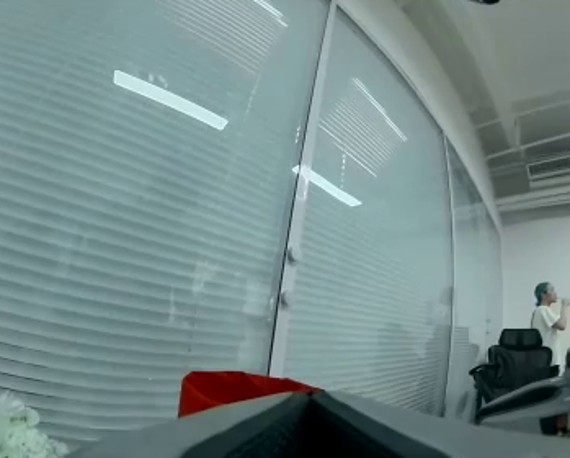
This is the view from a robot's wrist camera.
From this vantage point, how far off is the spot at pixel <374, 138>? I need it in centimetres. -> ~86.1 centimetres
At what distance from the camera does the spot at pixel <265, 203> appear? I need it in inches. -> ~20.8 inches
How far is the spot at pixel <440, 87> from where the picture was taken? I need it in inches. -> ~69.3 inches
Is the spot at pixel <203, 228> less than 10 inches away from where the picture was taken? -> no
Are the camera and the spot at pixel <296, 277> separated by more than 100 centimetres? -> no
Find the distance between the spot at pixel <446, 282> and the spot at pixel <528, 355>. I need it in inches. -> ~46.6 inches
